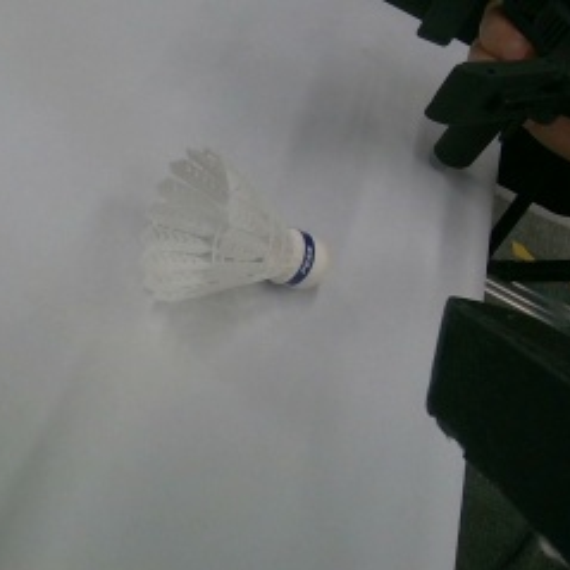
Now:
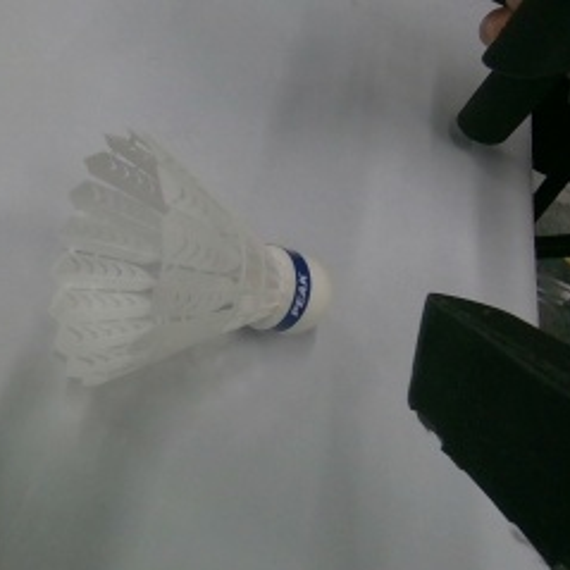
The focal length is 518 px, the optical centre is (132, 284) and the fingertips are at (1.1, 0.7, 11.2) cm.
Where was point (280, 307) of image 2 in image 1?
[293, 267]
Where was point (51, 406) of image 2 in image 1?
[140, 323]
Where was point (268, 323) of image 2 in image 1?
[284, 278]
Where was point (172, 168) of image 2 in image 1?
[232, 169]
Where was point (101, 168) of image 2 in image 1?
[180, 170]
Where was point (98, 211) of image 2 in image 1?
[175, 199]
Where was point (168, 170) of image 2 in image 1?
[230, 171]
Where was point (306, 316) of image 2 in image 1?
[310, 275]
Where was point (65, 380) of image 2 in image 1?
[151, 304]
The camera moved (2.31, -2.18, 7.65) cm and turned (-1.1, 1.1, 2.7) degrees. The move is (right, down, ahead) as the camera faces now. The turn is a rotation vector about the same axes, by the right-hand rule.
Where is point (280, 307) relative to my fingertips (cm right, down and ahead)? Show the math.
Same point in image 1: (293, 267)
Lens distortion: small
Without the rotation = (293, 267) rotated by (1.1, -1.1, -2.7) degrees = (281, 250)
Parallax in y = 250 − 307 = -57 px
Pixels from centre = 250 − 284 = -34 px
Depth = (focal length × move down − pixels from centre × move ahead) / parallax = (518 × (-2.18) − (-34) × 7.65) / (-57) = (-1129.24 − (-260.1)) / (-57) = -869.14 / (-57) = 15.2 cm
Right of the camera = (x − centre x) × depth / focal length = (280 − 132) × 15.2 / 518 = 4.3 cm
Down from the camera = (y − centre y) × depth / focal length = (307 − 284) × 15.2 / 518 = 0.7 cm
From the fingertips = (right, down, depth) − fingertips = (4.3, 0.7, 15.2) − (1.1, 0.7, 11.2) = (3.2, 0.0, 4.0) cm
If I closed now, would that point be between the fingertips? no
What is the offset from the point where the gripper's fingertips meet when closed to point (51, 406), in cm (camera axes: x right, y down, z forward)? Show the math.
Same point in image 1: (140, 323)
Lens distortion: small
Without the rotation = (140, 323) rotated by (1.1, -1.1, -2.7) degrees = (132, 313)
Parallax in y = 313 − 406 = -93 px
Pixels from centre = 313 − 284 = 29 px
Depth = (focal length × move down − pixels from centre × move ahead) / parallax = (518 × (-2.18) − 29 × 7.65) / (-93) = (-1129.24 − 221.85) / (-93) = -1351.09 / (-93) = 14.5 cm
Right of the camera = (x − centre x) × depth / focal length = (51 − 132) × 14.5 / 518 = -2.3 cm
Down from the camera = (y − centre y) × depth / focal length = (406 − 284) × 14.5 / 518 = 3.4 cm
From the fingertips = (right, down, depth) − fingertips = (-2.3, 3.4, 14.5) − (1.1, 0.7, 11.2) = (-3.4, 2.7, 3.3) cm
If I closed now, would that point be between the fingertips? no
